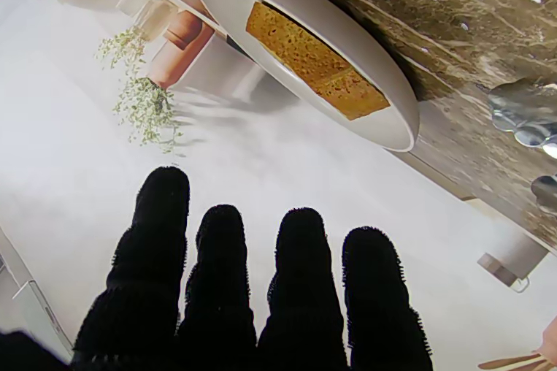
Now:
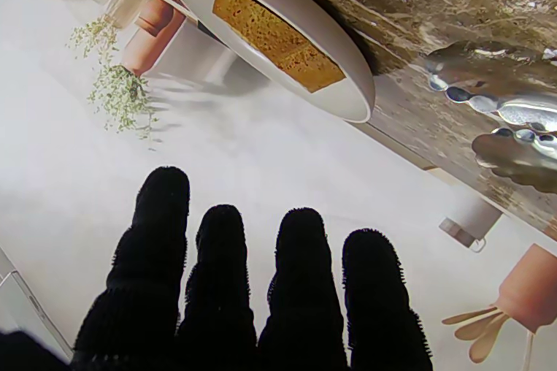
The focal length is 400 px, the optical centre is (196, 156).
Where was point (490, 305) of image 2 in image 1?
[533, 351]
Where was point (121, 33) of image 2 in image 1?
[149, 45]
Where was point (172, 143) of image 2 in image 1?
[196, 158]
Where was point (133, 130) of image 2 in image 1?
[156, 143]
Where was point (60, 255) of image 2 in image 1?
[77, 267]
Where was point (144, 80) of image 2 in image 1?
[169, 94]
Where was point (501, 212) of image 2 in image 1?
[547, 251]
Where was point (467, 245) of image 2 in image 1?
[508, 283]
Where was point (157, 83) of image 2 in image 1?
[183, 97]
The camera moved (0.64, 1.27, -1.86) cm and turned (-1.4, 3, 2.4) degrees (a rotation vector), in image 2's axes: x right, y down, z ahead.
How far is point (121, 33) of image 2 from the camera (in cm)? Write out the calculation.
In image 1: (149, 45)
Lens distortion: small
Corrected for the turn = (149, 45) rotated by (1.4, -3, -2.4) degrees = (122, 36)
Shift in y = 36 − 33 = 3 px, too small to triangulate
Depth by eye ≈ 84.5 cm
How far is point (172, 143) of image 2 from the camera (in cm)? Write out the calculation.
In image 1: (196, 158)
Lens distortion: small
Corrected for the turn = (196, 158) rotated by (1.4, -3, -2.4) degrees = (175, 149)
Shift in y = 149 − 143 = 6 px, too small to triangulate
Depth by eye ≈ 76.0 cm
